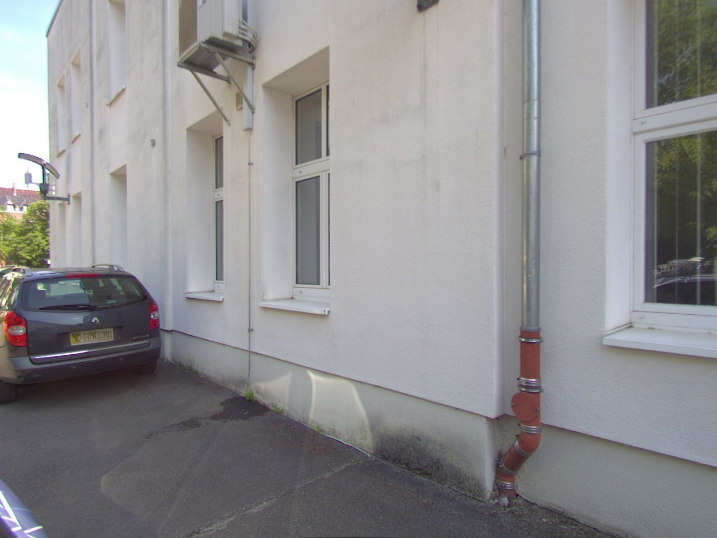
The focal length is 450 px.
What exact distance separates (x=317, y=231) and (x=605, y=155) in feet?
8.90

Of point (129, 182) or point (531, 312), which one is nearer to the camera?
point (531, 312)

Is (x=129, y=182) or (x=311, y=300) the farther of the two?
(x=129, y=182)

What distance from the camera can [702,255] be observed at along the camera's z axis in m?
2.73

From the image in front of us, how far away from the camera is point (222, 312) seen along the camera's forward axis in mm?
5309

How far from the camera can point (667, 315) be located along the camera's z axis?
2571 millimetres

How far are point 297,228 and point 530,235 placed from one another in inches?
109

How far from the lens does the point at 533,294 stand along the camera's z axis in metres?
2.71

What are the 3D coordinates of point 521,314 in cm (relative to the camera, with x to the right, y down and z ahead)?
(100, 27, 275)

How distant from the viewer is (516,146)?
281 centimetres

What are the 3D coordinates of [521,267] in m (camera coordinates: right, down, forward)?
(1.01, -0.01, 2.80)

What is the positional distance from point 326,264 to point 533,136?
2364mm

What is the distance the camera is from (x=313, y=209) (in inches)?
206

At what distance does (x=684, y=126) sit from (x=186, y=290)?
5.67m

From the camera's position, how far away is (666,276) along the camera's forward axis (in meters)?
2.67

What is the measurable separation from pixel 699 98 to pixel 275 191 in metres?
3.61

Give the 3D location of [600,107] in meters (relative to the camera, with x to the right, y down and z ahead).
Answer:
(1.29, -0.84, 2.41)

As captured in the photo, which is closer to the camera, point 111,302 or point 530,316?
point 530,316

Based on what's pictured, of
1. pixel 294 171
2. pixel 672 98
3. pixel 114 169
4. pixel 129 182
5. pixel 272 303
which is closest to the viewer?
pixel 672 98

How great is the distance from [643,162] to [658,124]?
0.22 metres

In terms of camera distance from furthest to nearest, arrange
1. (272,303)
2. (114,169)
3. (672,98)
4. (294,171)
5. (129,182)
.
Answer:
1. (114,169)
2. (129,182)
3. (294,171)
4. (272,303)
5. (672,98)

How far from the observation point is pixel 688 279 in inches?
107

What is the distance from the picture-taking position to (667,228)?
2636 millimetres
